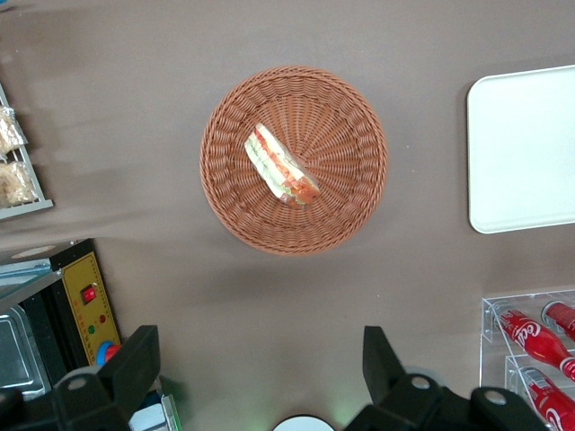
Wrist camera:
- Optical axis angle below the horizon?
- 79 deg
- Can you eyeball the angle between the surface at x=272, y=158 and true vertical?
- 40 deg
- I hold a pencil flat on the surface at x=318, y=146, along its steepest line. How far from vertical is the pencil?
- 89 deg
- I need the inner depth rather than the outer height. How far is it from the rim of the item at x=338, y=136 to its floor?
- 43 millimetres
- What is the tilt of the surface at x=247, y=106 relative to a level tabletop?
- 54 deg
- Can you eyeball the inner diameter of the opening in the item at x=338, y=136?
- 275 millimetres
